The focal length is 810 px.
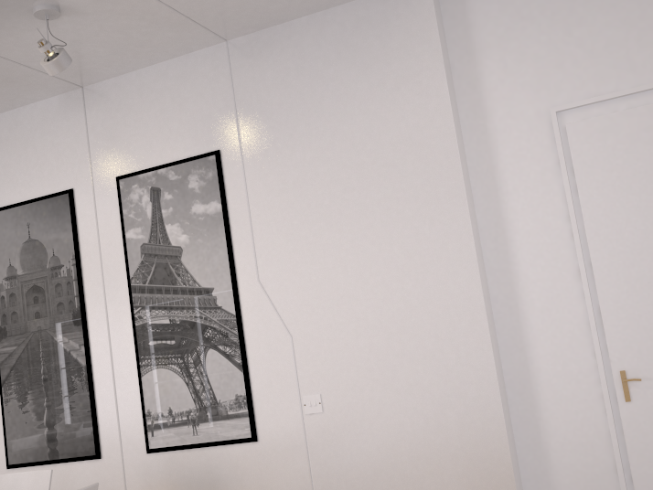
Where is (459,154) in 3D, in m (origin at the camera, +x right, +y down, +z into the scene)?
(0.73, -0.50, 4.42)

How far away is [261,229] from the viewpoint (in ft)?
16.0

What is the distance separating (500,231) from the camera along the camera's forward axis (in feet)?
14.6

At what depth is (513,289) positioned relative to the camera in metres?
4.41

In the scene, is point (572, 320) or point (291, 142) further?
point (291, 142)

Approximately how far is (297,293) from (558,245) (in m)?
1.50

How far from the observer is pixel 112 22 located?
180 inches

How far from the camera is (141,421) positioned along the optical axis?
5.11 m

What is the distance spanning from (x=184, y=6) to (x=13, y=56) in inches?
44.6

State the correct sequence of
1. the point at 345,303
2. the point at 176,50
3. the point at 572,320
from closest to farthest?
1. the point at 572,320
2. the point at 345,303
3. the point at 176,50

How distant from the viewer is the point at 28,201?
5590 mm

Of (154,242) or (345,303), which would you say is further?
(154,242)

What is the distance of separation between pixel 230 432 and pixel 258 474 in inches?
11.6

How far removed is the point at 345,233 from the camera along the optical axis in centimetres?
465

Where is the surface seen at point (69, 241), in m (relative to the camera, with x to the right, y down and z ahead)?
(-1.71, -0.02, 5.42)

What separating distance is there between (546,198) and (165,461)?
277 centimetres

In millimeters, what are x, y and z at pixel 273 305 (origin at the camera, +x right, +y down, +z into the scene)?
(-311, 360, 4813)

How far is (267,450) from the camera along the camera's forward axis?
15.6 feet

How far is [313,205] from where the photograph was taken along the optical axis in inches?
187

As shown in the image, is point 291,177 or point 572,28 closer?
point 572,28

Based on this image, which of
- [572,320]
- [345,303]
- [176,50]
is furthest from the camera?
[176,50]

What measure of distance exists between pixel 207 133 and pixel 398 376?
6.30ft

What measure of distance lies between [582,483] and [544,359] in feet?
2.16
